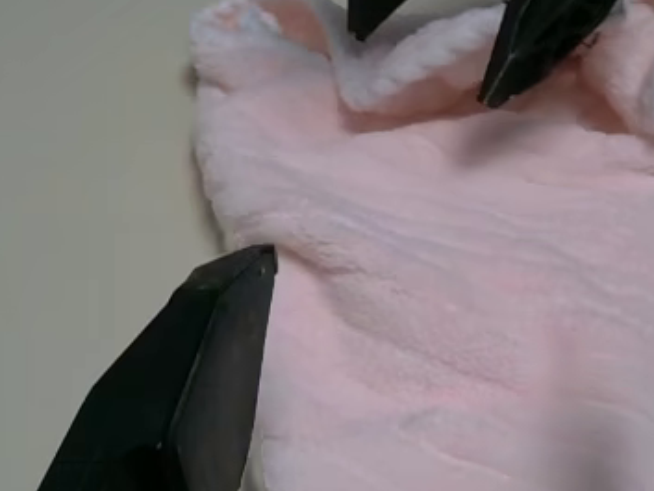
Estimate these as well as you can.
farther of the towel at column 525, row 304 and the spot at column 349, row 154 = the spot at column 349, row 154
proximity winner the spot at column 141, row 262 vs the spot at column 617, row 397 = the spot at column 617, row 397
depth margin the spot at column 147, row 258 over the spot at column 21, row 441 = 4.2 cm
the spot at column 510, row 447 camera distance = 17.7 cm
Distance (the towel at column 525, row 304, the spot at column 510, row 447) = 4.7 cm
distance from camera to the spot at column 123, row 189 = 26.0 cm
true distance the spot at column 141, row 262 to the spot at column 349, row 154 = 8.0 cm
